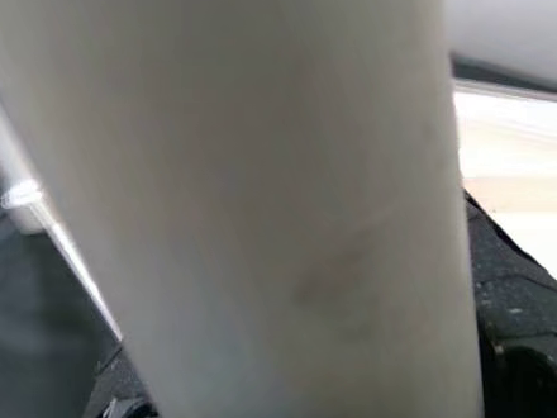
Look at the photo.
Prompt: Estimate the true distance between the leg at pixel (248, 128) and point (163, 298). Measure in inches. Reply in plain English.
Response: The real-world distance between the leg at pixel (248, 128) and point (163, 298) is approximately 0.9 in.

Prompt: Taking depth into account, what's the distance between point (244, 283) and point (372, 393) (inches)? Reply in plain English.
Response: The distance of point (244, 283) from point (372, 393) is about 0.9 in.

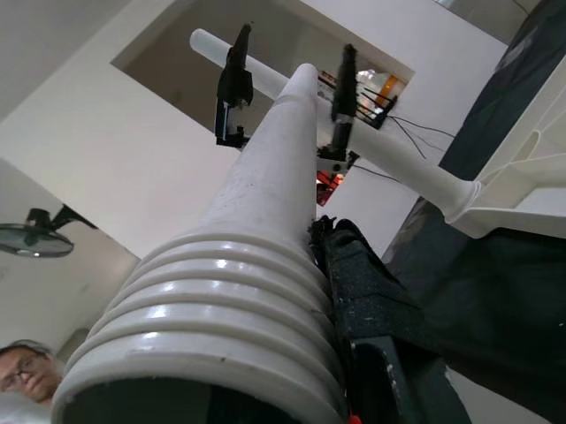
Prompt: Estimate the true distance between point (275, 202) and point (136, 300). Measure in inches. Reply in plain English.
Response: The real-world distance between point (275, 202) and point (136, 300) is approximately 1.8 in.

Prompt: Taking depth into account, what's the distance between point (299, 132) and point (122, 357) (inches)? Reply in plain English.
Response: The distance of point (299, 132) from point (122, 357) is about 5.4 in.

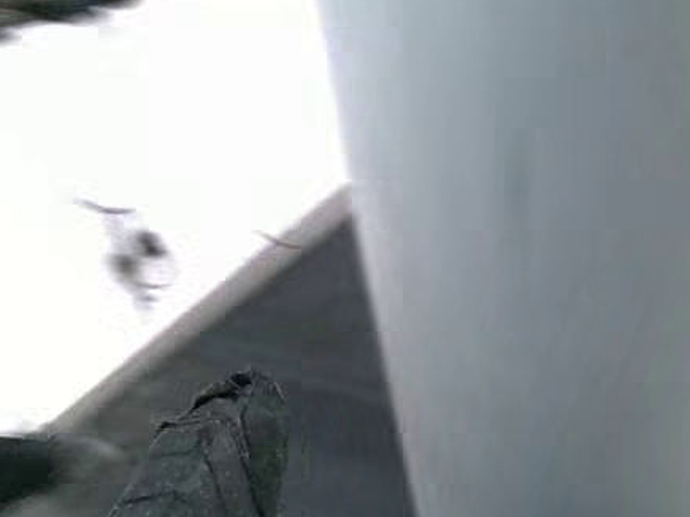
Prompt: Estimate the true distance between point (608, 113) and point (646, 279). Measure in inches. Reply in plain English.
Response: The real-world distance between point (608, 113) and point (646, 279) is approximately 0.5 in.

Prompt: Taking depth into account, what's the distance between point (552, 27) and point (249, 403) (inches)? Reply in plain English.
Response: The distance of point (552, 27) from point (249, 403) is about 2.5 in.

